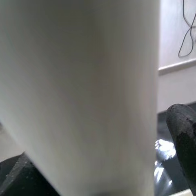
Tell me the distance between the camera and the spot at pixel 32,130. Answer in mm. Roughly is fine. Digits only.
49
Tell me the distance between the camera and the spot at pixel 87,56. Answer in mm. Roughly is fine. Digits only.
38
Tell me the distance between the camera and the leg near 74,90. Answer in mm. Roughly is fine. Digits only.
42
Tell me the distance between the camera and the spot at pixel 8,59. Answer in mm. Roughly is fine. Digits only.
38
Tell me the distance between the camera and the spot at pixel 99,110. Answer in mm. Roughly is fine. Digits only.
45
